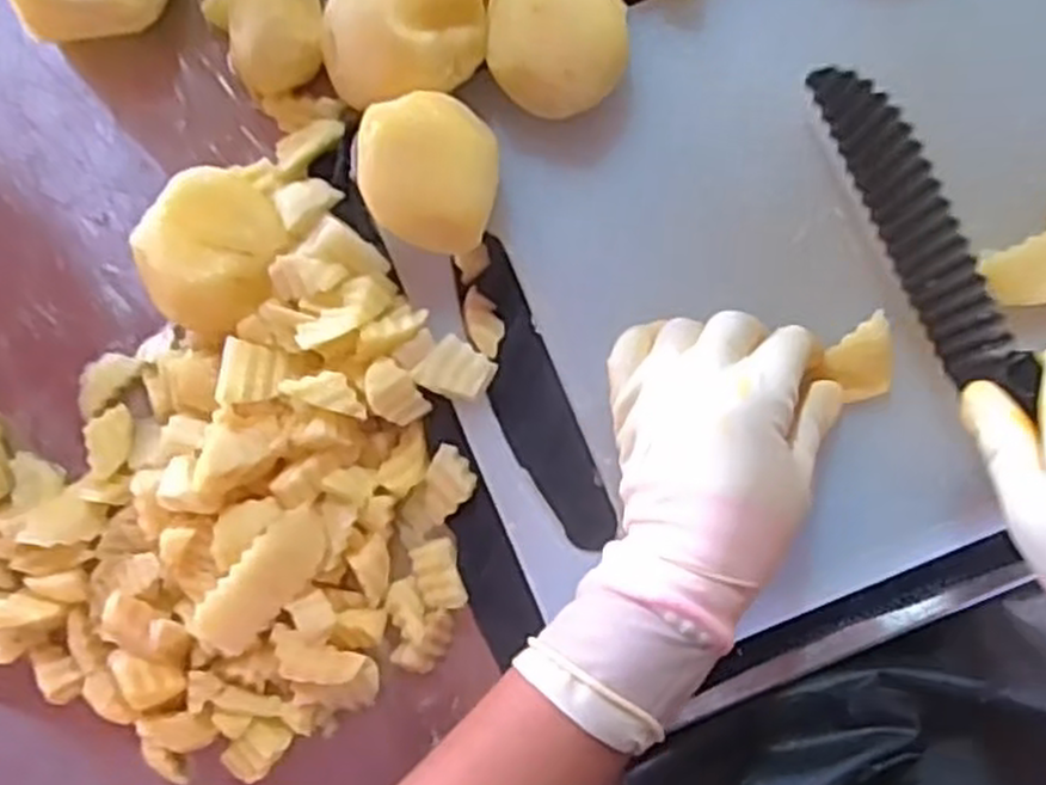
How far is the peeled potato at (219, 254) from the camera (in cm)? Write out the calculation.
Opposite edges: (209, 166), (209, 343)
Real size ~ 7.7 cm
Size in pixels = 343 - 166 = 177 px
Focal length ~ 950 px
Depth = focal length * real size / size in pixels = 950 * 7.7 / 177 = 41.3 cm
